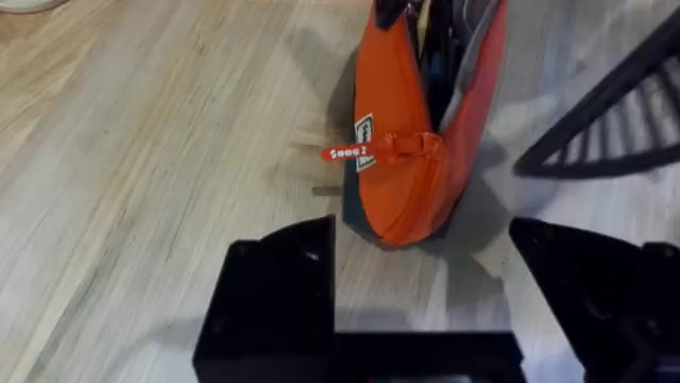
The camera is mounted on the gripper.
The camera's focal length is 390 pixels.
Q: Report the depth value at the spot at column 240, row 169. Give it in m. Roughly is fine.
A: Its depth is about 0.29 m.
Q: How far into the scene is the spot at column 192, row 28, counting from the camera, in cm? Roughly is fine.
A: Maybe 33 cm.
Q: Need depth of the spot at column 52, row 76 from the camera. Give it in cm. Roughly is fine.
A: 30 cm or so.
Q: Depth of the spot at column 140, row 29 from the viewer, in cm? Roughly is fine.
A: Depth: 33 cm.
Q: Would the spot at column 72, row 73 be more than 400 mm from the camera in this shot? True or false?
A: false
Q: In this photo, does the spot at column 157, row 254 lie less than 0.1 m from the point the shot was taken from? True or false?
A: false
